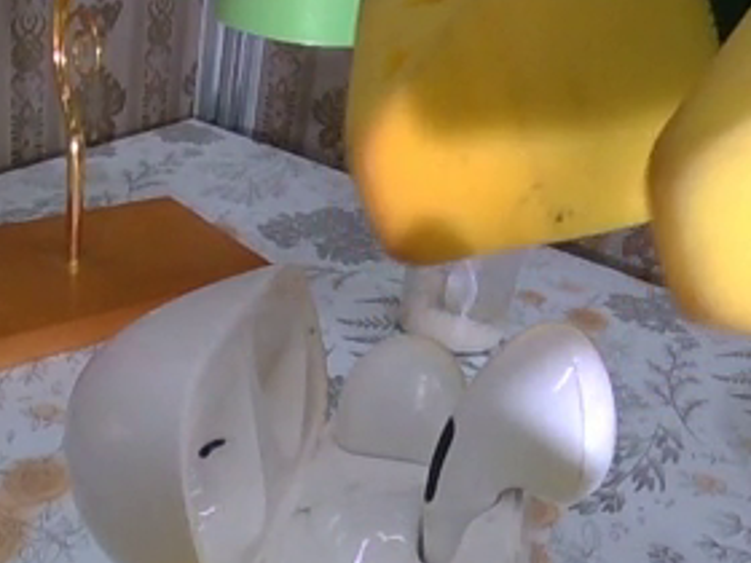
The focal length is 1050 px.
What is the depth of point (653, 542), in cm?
47.7
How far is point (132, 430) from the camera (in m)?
0.082
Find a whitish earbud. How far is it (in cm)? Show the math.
Location: (527, 427)
Opposite edges: (426, 477), (610, 387)
Span in the image = √((610 - 426)² + (477 - 387)²) = 205 px
Actual span ≈ 1.8 cm
Depth = focal length × actual span / span in the image = 1050 × 1.8 / 205 = 9.2 cm
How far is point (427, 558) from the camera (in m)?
0.083
